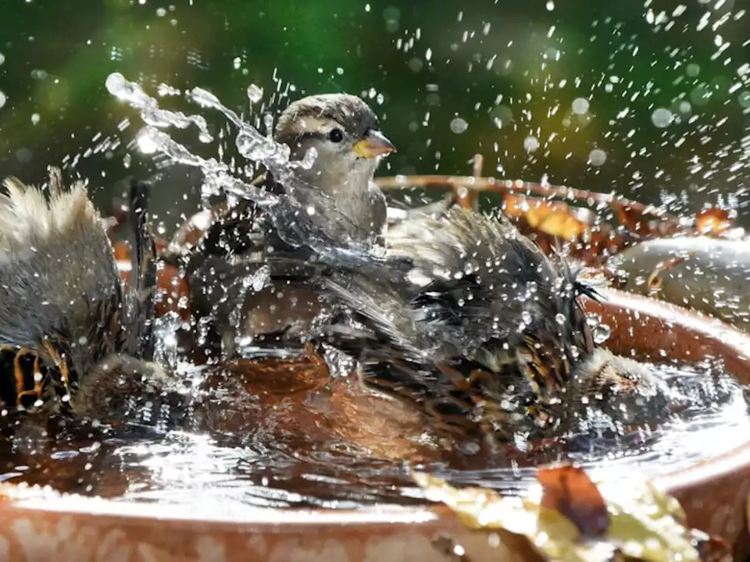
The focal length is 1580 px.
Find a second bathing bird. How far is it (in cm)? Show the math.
Location: (483, 336)
Edges: (271, 255), (667, 414)
Size in pixels = sqrt((667 - 271)**2 + (414 - 255)**2) = 427 px
Physical size ~ 10.9 cm
Distance from the camera = focal length * physical size / size in pixels = 1580 * 10.9 / 427 = 40.3 cm
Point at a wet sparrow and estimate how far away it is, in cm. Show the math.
Location: (312, 200)
Edges: (208, 344), (367, 106)
Size in pixels = sqrt((367 - 208)**2 + (344 - 106)**2) = 286 px
Physical size ~ 10.0 cm
Distance from the camera = focal length * physical size / size in pixels = 1580 * 10.0 / 286 = 55.2 cm
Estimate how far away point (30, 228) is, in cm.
43.2
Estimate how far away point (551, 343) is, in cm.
40.4
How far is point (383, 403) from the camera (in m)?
0.413
